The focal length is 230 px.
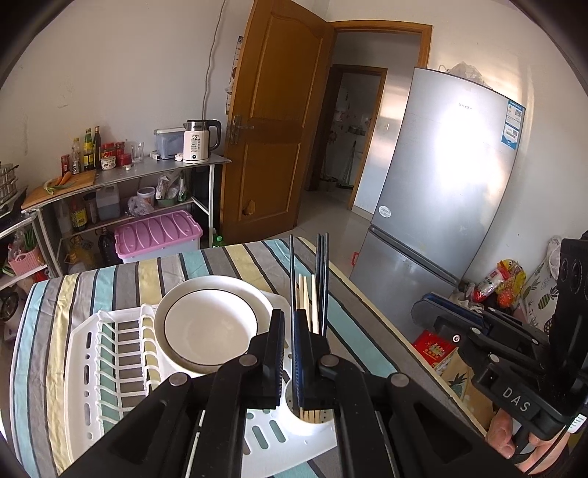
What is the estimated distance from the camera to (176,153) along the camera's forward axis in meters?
1.128

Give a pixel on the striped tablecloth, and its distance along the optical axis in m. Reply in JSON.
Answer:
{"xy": [110, 279], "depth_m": 0.349}

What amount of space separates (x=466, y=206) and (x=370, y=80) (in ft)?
8.874

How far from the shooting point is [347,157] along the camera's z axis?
356.8 centimetres

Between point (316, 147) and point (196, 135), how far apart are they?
7.623 ft

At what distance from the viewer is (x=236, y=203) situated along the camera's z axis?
1521 millimetres

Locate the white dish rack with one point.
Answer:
[92,368]

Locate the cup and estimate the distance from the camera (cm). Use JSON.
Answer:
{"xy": [316, 423], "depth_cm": 18.1}

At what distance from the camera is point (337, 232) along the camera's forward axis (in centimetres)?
230.2

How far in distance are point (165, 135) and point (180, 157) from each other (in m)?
0.196

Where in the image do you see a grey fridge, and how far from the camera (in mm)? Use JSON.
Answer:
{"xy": [441, 220], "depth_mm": 731}

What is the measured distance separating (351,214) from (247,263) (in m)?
2.587

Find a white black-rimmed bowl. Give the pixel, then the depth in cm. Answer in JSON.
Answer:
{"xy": [210, 327], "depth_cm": 27.9}

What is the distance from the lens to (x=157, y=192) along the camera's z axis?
1245 mm

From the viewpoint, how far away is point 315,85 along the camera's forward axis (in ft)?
4.461

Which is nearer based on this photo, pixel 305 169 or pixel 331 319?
pixel 331 319

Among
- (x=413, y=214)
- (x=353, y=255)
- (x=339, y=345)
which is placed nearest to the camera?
(x=339, y=345)

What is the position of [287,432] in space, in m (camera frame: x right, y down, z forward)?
(-0.005, 0.213, 0.215)

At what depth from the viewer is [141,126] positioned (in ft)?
3.332

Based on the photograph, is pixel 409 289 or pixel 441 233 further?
pixel 409 289

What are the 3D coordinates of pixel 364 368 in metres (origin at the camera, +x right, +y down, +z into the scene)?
(0.118, 0.178, 0.319)

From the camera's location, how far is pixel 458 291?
95.0cm

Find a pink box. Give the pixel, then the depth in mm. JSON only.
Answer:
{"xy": [158, 235], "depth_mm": 1161}
